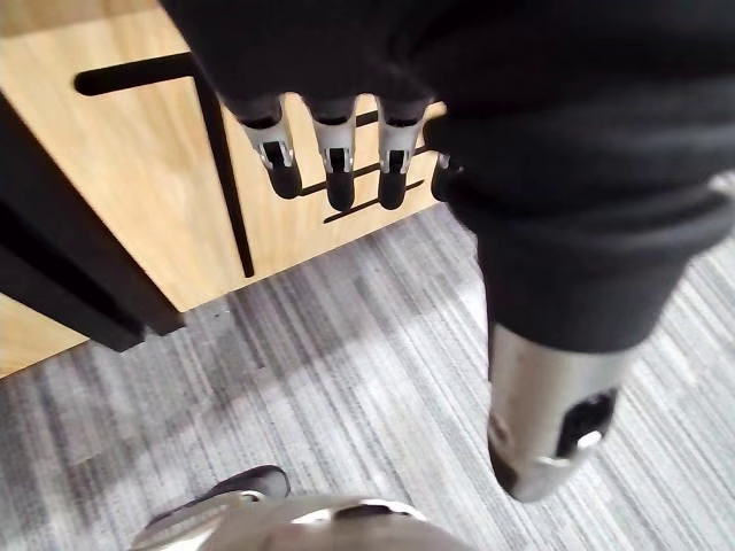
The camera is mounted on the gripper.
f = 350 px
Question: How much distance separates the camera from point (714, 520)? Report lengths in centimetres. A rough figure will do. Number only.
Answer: 72

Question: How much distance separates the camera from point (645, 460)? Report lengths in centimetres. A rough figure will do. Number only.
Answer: 73

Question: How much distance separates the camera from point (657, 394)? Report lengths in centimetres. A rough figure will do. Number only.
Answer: 78

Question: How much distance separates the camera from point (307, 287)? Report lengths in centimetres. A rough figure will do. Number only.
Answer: 71

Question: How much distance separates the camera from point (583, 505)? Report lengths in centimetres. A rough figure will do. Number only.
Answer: 67

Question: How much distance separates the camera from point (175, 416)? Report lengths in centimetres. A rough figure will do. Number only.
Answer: 60

